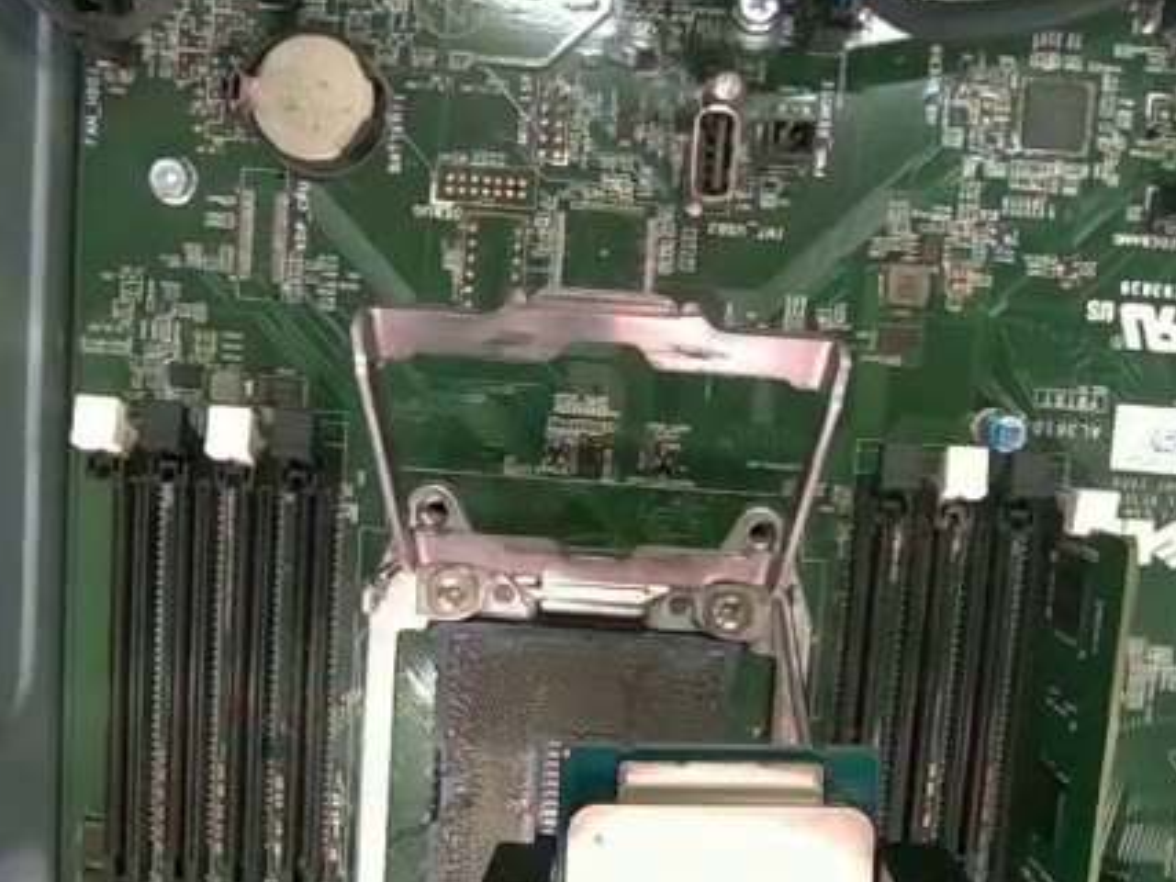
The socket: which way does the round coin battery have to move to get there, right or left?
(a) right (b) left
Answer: a
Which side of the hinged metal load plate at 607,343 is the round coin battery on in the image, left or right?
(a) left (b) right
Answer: a
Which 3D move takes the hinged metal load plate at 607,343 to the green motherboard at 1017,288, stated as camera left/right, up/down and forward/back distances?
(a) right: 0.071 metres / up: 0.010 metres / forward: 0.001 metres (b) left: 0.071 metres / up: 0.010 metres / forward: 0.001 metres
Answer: a
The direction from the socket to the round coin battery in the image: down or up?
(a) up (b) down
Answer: a
